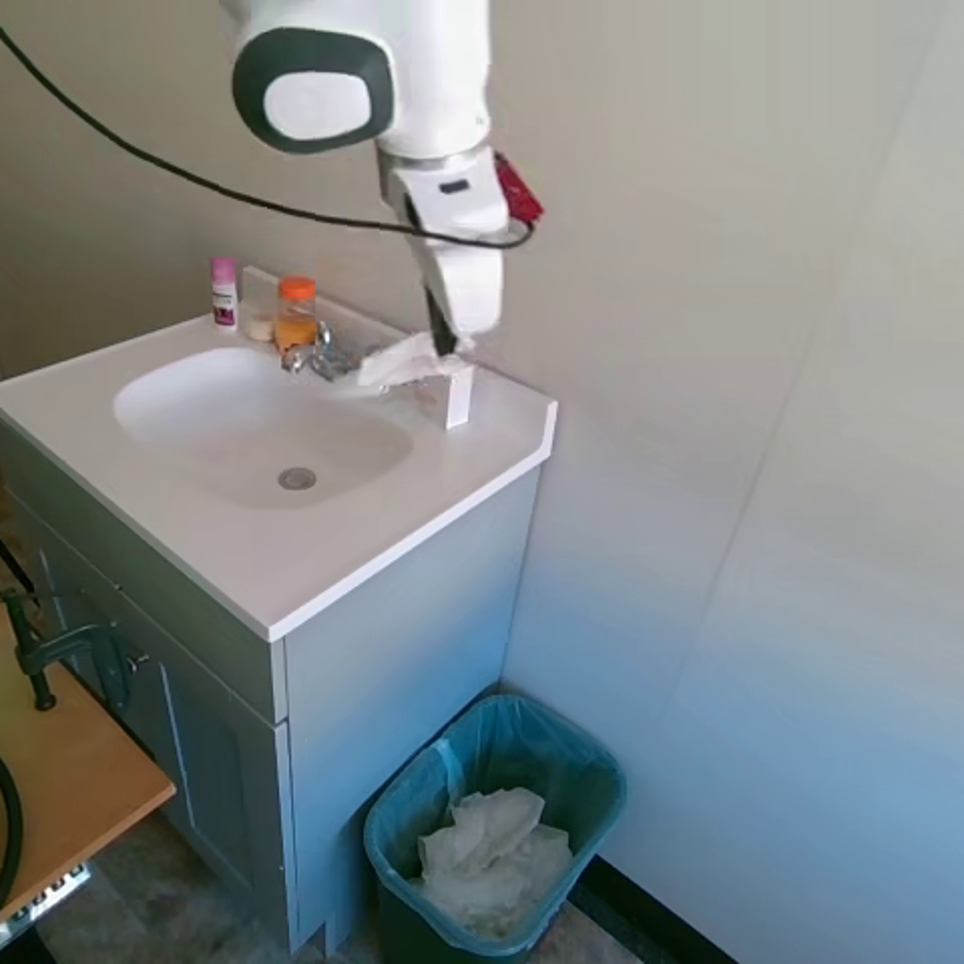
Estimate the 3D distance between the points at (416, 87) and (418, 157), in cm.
5.1
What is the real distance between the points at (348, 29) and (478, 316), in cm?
21.7
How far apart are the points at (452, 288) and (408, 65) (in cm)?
15.2
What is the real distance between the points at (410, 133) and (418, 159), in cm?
1.9
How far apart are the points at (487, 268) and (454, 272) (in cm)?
2.5
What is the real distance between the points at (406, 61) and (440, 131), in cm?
5.4
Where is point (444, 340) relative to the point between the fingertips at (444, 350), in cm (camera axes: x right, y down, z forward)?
-0.2, -0.6, -2.3
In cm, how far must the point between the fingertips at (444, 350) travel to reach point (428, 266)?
12.8
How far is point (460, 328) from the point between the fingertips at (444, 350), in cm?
14.6
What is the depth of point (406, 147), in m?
0.570
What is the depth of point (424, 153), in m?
0.568
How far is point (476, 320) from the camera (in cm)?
61.5
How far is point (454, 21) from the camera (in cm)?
50.6
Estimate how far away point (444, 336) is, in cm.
73.6
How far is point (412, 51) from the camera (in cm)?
51.6
